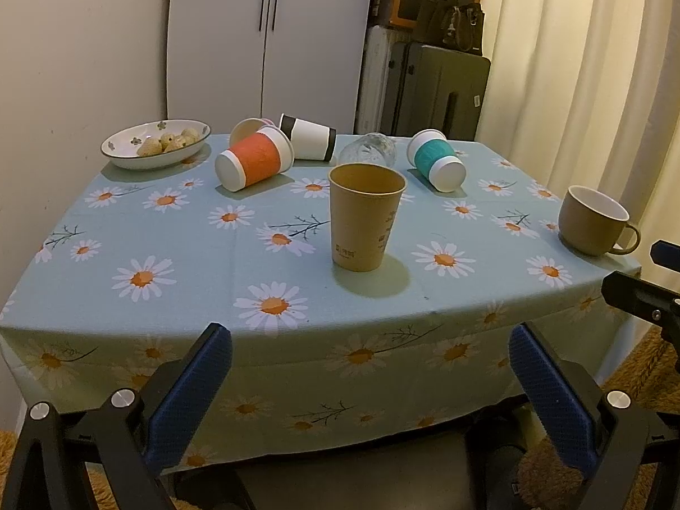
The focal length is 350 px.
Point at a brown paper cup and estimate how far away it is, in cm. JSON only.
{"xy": [363, 226], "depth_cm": 30.3}
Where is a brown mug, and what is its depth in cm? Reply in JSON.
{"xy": [594, 221], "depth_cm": 38.6}
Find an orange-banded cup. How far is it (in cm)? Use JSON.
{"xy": [263, 154], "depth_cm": 43.8}
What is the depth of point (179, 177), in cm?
45.5
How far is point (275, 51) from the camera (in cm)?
152.7
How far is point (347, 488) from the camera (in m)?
0.48
